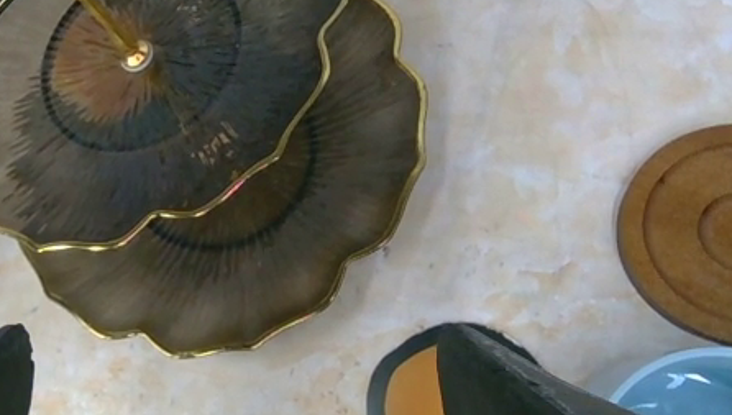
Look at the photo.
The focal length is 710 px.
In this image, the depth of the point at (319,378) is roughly 379 millimeters.
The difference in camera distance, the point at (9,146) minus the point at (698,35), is -113 millimeters.
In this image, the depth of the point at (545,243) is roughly 387 millimeters.
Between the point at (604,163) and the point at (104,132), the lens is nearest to the point at (104,132).
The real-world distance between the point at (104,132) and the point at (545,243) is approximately 230 millimeters.
